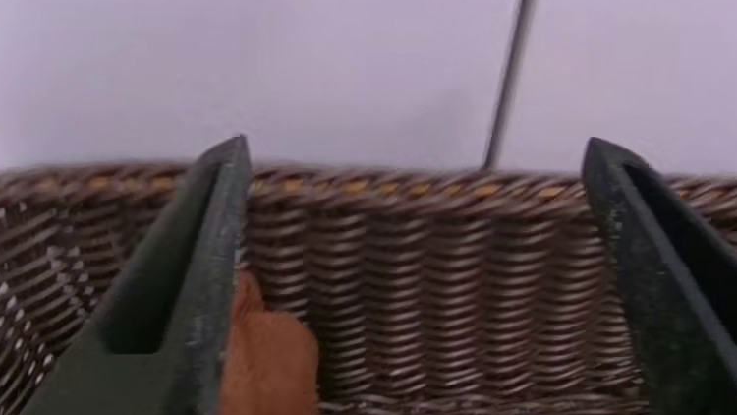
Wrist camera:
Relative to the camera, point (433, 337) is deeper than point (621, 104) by 6 centimeters.
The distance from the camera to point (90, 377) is 8 centimeters.
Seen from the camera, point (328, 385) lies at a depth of 26 centimeters.
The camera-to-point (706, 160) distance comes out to 21 centimeters.
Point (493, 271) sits 23 centimeters from the camera.
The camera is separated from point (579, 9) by 17 centimeters.
